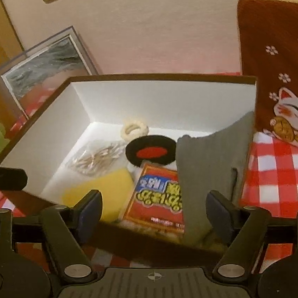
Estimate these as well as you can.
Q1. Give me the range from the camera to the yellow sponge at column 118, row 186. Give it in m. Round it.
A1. 0.37

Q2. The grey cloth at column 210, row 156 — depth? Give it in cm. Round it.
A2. 36

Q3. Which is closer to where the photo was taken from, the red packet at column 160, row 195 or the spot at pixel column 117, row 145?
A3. red packet at column 160, row 195

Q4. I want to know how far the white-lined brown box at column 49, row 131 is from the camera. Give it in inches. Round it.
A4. 17

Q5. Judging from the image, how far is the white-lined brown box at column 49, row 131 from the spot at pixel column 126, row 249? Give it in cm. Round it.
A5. 27

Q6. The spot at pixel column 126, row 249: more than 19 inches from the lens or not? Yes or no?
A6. no

